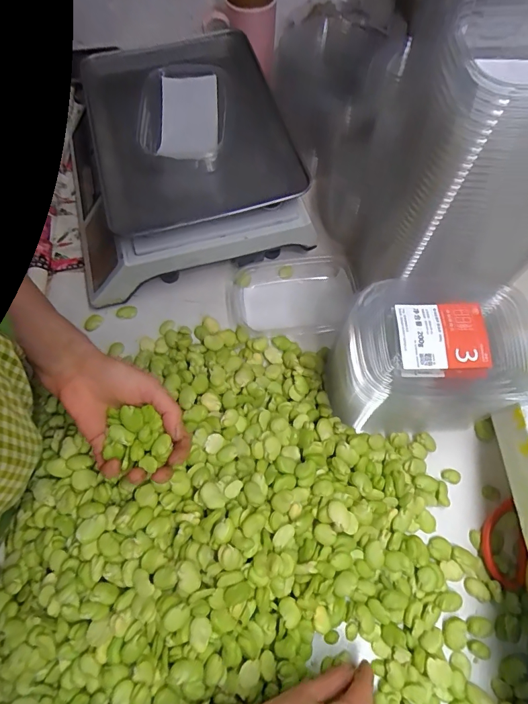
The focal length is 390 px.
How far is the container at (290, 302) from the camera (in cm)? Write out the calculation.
Endpoints: (227, 298), (353, 298)
Physical size ≈ 17.5 cm
Apparent size = 353 - 227 = 126 px
Depth = focal length × physical size / apparent size = 390 × 17.5 / 126 = 54.2 cm
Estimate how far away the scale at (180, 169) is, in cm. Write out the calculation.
Endpoints: (128, 50), (170, 281)
Physical size ≈ 32.1 cm
Apparent size = √((170 - 128)² + (281 - 50)²) = 235 px
Depth = focal length × physical size / apparent size = 390 × 32.1 / 235 = 53.3 cm
